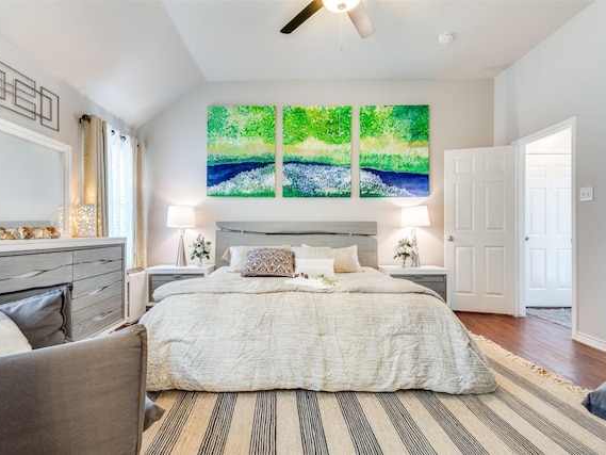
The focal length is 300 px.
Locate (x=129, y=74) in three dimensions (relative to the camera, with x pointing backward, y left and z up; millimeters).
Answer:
(-3114, 1838, 1619)

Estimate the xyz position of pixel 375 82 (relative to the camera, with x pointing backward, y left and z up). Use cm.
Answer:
(-413, -97, 196)

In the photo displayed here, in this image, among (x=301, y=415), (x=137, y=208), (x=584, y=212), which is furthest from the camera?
(x=137, y=208)

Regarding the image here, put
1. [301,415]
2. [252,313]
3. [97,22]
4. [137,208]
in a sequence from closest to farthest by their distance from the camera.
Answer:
[301,415] < [252,313] < [97,22] < [137,208]

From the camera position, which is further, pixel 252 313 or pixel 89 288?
pixel 89 288

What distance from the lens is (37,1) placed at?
208cm

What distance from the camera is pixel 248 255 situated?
3366 mm

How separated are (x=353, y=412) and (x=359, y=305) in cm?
63

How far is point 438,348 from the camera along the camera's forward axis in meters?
1.96

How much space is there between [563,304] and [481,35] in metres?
3.65

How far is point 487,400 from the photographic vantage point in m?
1.89

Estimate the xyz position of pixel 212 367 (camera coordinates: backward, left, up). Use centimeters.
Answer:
(-188, 57, -88)

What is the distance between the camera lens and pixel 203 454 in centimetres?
138

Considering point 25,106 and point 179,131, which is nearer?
point 25,106

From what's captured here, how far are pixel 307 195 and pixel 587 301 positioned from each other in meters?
3.05

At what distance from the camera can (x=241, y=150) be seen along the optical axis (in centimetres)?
405

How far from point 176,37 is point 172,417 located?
3.39 meters

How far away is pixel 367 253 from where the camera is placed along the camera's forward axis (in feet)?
13.2

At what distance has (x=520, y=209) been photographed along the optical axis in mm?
3793

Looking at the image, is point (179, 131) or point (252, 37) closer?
point (252, 37)

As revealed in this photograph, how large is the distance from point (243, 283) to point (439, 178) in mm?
3103

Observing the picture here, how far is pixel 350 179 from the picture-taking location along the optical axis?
4.12 metres

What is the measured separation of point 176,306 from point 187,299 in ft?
0.27
